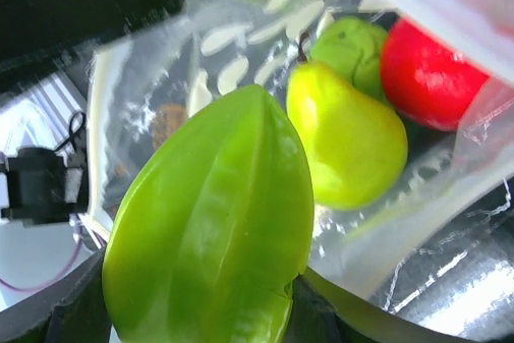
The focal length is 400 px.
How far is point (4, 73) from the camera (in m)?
0.103
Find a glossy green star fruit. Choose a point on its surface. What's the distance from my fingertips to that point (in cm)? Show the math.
Where the fingertips would meet: pixel (193, 254), depth ≈ 14.9 cm
Glossy green star fruit: pixel (215, 238), depth ≈ 10.1 cm
Forward = object depth - fingertip depth = 10.1 - 14.9 = -4.8 cm
Right of the fingertips ≈ 0.6 cm
Down from the fingertips ≈ -1.0 cm
Total distance = sqrt(forward^2 + right^2 + down^2) = sqrt((-4.8)^2 + 0.6^2 + (-1.0)^2) = 4.9 cm
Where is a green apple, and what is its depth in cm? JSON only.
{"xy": [355, 46], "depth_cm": 25.2}
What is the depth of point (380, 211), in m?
0.308
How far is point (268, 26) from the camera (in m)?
0.366
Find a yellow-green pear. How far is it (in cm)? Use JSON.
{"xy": [347, 137], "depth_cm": 22.4}
